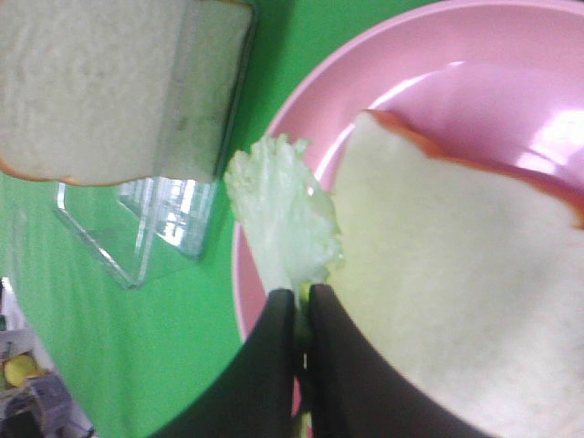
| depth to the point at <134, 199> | 360 mm |
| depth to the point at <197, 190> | 301 mm |
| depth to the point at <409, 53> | 185 mm |
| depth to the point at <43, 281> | 498 mm |
